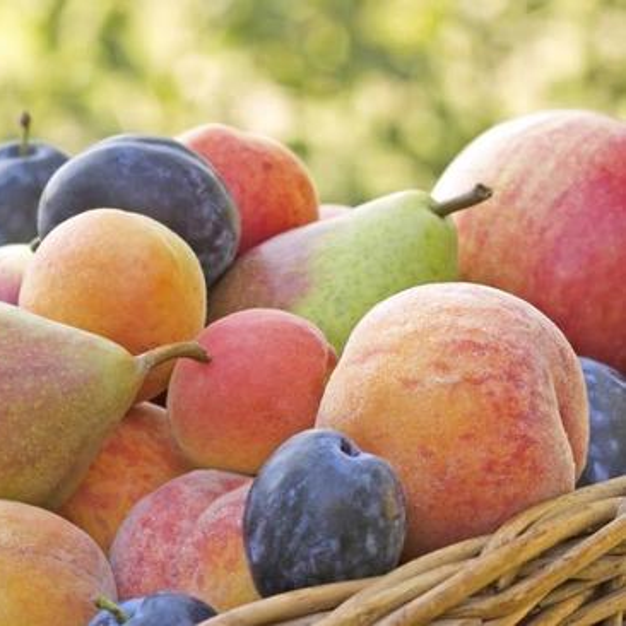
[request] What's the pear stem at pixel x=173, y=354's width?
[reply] 4 millimeters.
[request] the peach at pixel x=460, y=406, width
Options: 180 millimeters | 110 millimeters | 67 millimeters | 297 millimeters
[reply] 67 millimeters
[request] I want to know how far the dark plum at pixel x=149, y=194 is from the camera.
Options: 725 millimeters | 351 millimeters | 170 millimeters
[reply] 725 millimeters
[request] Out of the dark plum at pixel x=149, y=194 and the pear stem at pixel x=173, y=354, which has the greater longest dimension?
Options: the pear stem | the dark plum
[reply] the dark plum
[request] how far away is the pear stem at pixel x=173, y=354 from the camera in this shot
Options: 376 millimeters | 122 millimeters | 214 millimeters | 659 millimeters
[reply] 659 millimeters
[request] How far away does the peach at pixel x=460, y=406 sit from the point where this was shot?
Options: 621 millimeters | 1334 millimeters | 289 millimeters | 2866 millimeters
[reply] 621 millimeters
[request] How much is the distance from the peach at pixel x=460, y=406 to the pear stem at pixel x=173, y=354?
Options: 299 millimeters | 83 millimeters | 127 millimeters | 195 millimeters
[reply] 83 millimeters
